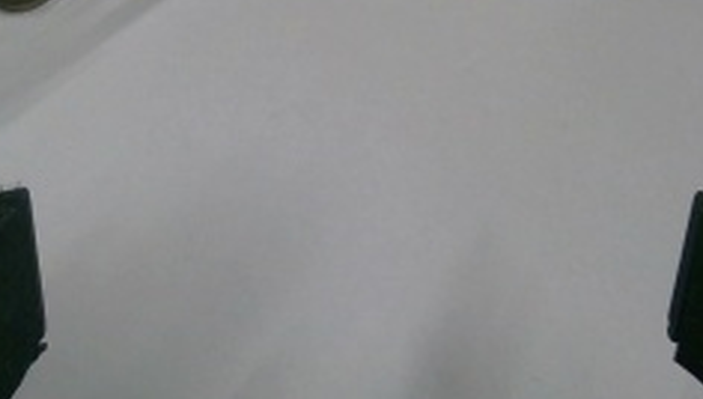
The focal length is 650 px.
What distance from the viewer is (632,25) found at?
10.28 inches

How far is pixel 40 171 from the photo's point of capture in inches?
6.77

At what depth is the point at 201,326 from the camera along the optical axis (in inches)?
6.02

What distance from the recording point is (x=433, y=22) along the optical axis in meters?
0.243

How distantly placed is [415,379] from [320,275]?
0.035m

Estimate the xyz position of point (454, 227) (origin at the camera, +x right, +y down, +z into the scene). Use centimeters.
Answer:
(2.8, 0.8, 18.4)

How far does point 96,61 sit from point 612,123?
17.1 centimetres

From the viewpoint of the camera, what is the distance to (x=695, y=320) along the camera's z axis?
0.086 meters

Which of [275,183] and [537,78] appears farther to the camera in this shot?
[537,78]

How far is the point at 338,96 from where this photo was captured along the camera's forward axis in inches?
8.25

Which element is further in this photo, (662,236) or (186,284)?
(662,236)

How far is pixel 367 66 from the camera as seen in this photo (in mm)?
221

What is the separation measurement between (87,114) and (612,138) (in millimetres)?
167

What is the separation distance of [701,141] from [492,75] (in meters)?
0.071

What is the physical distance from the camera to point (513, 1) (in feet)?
0.850

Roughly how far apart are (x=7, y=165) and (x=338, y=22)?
0.123 metres

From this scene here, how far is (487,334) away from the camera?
0.165 m

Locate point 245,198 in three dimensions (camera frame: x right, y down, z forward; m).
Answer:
(-0.030, 0.000, 0.178)

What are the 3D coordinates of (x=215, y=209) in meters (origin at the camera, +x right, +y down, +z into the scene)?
(-0.037, 0.003, 0.174)

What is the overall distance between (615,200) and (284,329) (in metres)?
0.109

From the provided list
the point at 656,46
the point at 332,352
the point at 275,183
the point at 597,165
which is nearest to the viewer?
the point at 332,352

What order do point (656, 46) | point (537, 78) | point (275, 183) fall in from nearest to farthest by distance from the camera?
1. point (275, 183)
2. point (537, 78)
3. point (656, 46)

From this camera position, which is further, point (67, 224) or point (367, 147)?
point (367, 147)
